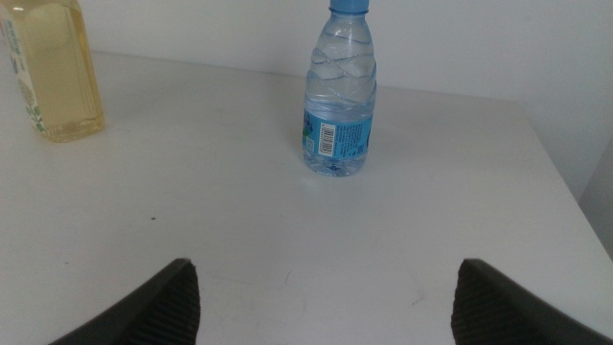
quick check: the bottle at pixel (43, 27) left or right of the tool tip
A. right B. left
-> B. left
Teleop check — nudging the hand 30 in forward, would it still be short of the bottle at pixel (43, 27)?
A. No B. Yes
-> A. No
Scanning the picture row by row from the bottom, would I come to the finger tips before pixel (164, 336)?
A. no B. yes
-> A. no
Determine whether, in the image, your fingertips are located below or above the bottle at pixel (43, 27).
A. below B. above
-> A. below
